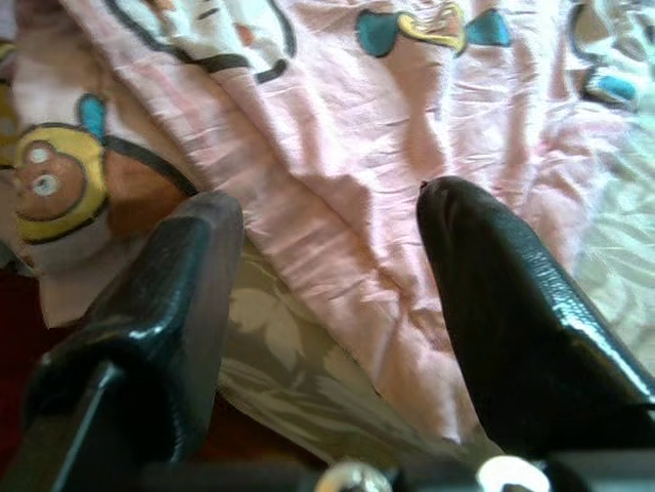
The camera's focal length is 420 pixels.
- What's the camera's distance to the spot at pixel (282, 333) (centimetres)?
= 29.0
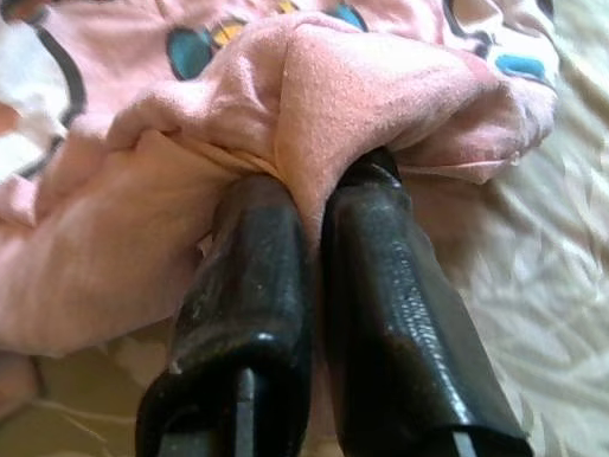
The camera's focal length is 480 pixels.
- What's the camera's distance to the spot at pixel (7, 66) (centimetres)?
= 27.2
